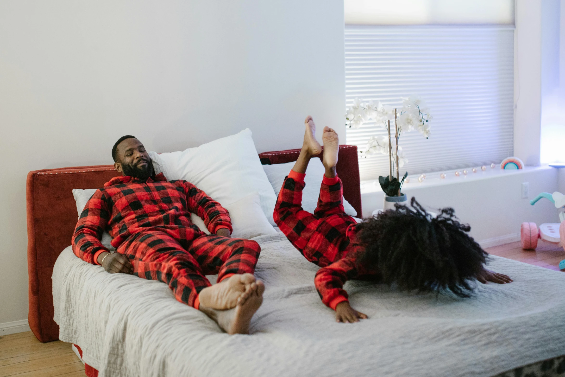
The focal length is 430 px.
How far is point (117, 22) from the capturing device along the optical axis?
232 centimetres

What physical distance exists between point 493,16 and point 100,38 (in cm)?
314

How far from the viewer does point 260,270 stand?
1.60 metres

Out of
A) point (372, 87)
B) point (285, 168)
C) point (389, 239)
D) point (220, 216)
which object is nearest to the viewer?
point (389, 239)

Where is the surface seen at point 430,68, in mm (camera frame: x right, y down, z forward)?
(1192, -971, 3449)

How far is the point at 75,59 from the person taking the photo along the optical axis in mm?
2248

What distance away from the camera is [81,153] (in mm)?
2303

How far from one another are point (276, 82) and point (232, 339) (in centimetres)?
202

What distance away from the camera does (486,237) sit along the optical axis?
332 cm

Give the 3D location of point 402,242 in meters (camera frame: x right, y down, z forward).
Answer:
(0.33, 0.15, 1.19)

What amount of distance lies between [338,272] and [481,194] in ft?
7.79

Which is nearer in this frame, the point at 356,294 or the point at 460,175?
the point at 356,294

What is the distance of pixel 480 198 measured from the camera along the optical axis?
324 cm

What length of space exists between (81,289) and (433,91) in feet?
9.77

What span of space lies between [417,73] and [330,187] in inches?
85.3

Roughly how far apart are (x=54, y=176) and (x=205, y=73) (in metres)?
1.02

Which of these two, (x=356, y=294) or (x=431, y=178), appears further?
(x=431, y=178)

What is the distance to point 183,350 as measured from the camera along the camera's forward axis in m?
1.02

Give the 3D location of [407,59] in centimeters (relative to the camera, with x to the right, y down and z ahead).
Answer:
(98, -101, 335)

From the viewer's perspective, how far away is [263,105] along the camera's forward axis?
2.72 metres

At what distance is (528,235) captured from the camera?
3123 mm

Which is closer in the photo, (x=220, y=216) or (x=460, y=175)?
(x=220, y=216)

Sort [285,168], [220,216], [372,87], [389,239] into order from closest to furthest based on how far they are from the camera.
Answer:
[389,239], [220,216], [285,168], [372,87]
